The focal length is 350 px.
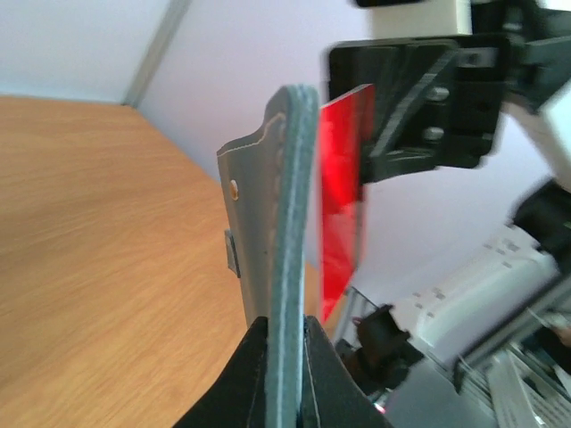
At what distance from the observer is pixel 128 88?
2.844 feet

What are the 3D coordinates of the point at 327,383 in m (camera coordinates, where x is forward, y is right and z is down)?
(0.060, 0.008, 0.030)

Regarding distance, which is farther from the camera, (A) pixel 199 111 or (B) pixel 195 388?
(A) pixel 199 111

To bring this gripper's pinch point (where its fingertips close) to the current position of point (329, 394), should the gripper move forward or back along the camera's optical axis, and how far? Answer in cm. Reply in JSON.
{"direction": "back", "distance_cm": 3.8}

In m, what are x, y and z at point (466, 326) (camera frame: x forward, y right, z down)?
(0.747, 0.395, 0.249)

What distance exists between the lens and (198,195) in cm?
72.8

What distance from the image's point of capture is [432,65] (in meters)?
0.163

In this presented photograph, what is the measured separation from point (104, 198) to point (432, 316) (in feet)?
1.654

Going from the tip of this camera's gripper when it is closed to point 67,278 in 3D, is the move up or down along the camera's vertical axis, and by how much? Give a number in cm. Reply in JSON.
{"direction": "down", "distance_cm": 4.4}

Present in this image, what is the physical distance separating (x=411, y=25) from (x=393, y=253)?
63.5cm

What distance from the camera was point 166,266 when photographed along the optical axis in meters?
0.513

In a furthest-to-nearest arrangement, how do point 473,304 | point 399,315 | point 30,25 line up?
point 30,25, point 399,315, point 473,304

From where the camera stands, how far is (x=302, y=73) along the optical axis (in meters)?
0.744

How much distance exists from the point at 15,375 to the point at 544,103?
0.490m

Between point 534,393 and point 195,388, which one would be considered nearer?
point 195,388

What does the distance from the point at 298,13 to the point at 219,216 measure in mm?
452

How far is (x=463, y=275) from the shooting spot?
17.51 inches

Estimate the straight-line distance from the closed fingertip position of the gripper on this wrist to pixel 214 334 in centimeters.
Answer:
40.5

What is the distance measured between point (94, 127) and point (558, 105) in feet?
2.379

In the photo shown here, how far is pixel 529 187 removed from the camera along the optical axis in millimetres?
655

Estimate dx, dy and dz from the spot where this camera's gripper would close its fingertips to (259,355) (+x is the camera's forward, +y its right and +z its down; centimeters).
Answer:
(-2.4, -0.5, -0.4)

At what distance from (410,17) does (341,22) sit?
582 millimetres

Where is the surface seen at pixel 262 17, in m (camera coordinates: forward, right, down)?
(0.748, -0.043, -0.419)

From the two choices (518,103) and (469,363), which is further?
(469,363)

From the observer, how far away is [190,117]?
0.849 metres

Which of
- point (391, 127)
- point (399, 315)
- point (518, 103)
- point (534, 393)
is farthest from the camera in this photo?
point (534, 393)

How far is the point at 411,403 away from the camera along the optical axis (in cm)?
61.2
